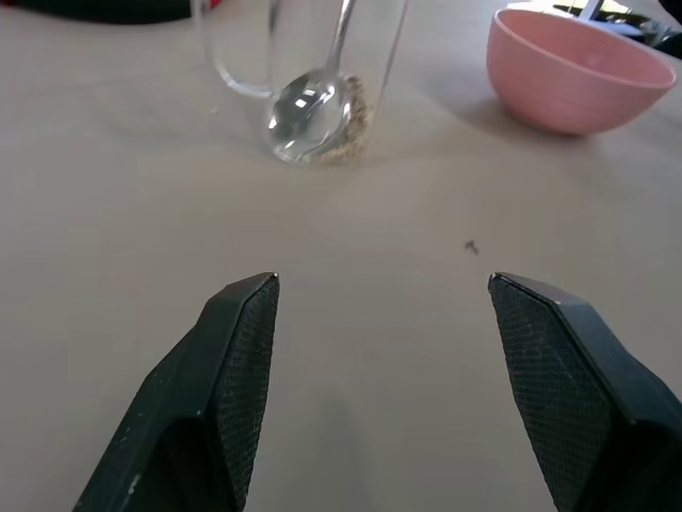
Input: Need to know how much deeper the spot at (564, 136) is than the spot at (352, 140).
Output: 2.8 inches
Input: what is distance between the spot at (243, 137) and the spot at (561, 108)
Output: 8.4 inches
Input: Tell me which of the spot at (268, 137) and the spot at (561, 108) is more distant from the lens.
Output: the spot at (561, 108)
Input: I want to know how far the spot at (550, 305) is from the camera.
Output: 3.0 inches
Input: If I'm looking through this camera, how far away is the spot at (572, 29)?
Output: 13.2 inches
